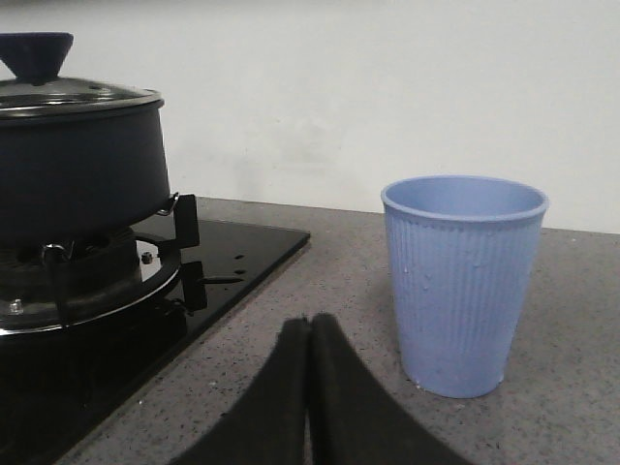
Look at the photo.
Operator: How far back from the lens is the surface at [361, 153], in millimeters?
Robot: Around 560 millimeters.
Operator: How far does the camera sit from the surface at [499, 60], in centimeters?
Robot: Around 47.9 centimeters.
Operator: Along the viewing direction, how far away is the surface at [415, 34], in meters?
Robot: Around 0.505 meters.
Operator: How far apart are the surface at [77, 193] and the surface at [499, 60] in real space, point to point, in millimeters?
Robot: Around 406 millimeters.
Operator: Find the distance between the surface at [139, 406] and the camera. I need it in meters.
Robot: Around 0.260 meters.
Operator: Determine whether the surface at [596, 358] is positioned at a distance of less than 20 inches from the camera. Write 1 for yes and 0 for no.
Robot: 1
